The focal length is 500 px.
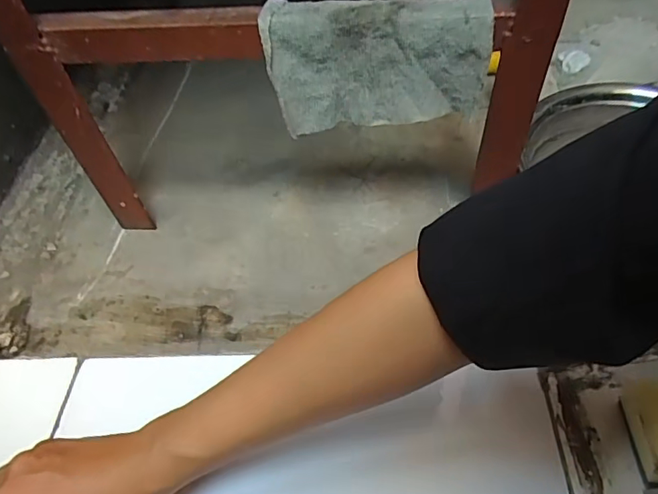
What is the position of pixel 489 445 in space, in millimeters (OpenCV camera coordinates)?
(122, 151, 366)

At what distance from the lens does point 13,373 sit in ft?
1.492

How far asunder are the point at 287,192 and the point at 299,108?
0.160 metres

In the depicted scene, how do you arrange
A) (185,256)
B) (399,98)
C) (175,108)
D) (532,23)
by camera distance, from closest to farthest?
(532,23) → (399,98) → (185,256) → (175,108)

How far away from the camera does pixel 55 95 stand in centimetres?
44.1

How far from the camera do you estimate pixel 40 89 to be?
1.438 feet

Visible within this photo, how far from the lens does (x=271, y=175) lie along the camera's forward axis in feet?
1.965

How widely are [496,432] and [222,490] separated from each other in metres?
0.209

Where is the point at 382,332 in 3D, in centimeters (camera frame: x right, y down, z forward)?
(2.9, 4.5, 26.4)

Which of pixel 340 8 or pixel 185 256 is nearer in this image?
pixel 340 8

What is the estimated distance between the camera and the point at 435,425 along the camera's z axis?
0.378 meters

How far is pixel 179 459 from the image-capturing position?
29.4 cm

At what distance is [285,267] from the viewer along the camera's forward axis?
0.507 m

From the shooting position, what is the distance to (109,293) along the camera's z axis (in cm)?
50.2

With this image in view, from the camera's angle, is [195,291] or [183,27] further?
[195,291]

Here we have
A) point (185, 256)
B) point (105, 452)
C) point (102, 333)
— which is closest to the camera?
point (105, 452)

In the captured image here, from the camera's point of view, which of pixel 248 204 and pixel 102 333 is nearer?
pixel 102 333

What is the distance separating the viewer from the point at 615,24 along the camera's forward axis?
2.477 feet

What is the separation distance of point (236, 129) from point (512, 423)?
47.9 cm

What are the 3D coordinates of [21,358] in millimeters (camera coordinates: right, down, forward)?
(-271, 100, 461)

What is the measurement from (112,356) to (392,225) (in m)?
0.296

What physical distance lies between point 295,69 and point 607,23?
23.57 inches

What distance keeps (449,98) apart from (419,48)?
0.170ft
